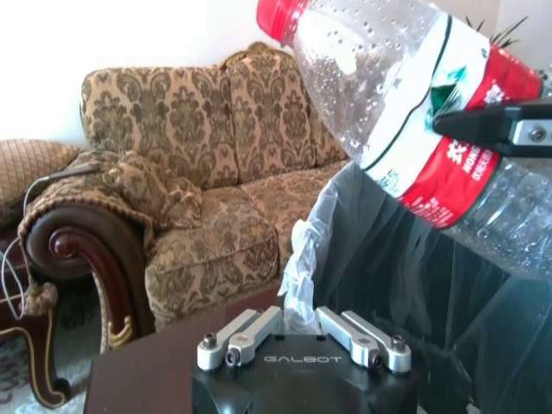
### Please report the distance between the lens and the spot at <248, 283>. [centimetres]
117 cm

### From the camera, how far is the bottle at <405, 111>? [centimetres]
17 cm

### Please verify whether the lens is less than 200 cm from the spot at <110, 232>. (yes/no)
Yes

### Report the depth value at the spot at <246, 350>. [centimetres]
16 cm

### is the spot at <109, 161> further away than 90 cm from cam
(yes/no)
Yes

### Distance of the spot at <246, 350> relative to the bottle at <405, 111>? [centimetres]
14 cm

